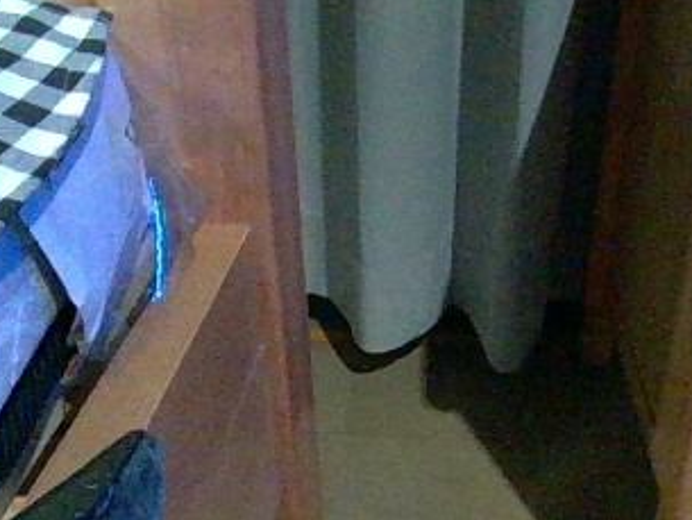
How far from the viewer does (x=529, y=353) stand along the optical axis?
2.961ft

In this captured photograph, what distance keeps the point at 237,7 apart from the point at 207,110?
0.142 feet

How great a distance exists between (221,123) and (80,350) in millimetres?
122

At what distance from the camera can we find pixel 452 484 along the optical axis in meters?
0.786

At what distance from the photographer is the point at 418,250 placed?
2.840 feet

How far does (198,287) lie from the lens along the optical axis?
13.58 inches

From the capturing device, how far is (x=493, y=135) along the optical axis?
31.52 inches

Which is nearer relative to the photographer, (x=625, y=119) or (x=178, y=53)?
(x=178, y=53)

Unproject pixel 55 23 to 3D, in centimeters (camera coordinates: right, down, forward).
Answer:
(-10.1, -8.3, 33.1)

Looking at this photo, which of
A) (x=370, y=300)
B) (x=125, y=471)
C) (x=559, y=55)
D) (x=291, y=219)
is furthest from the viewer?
(x=370, y=300)

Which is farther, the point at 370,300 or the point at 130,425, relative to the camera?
the point at 370,300

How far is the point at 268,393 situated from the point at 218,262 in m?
0.089

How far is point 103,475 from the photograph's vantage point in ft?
0.304

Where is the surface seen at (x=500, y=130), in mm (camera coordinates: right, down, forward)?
(136, -113, 788)

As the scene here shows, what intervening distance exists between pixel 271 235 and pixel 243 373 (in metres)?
0.061

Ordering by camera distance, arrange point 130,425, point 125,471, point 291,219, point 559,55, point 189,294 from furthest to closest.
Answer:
point 559,55
point 291,219
point 189,294
point 130,425
point 125,471

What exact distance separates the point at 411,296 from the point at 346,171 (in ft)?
0.474

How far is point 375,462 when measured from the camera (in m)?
0.813

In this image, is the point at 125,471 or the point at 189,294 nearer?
the point at 125,471

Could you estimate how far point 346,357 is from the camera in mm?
944

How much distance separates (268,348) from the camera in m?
0.421

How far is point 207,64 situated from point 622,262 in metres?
0.507

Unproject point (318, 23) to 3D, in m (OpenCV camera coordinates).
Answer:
(-0.022, -0.198, 0.772)
